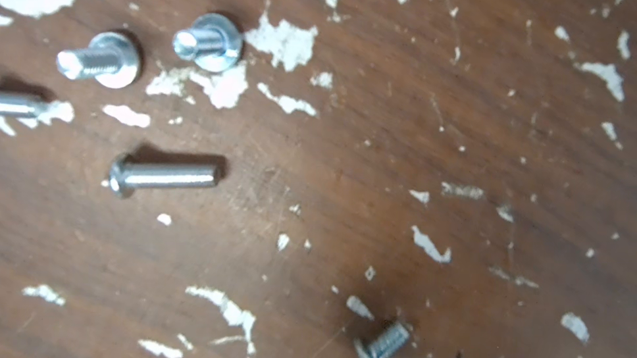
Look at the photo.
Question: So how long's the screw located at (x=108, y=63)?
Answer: Approx. 1.7cm

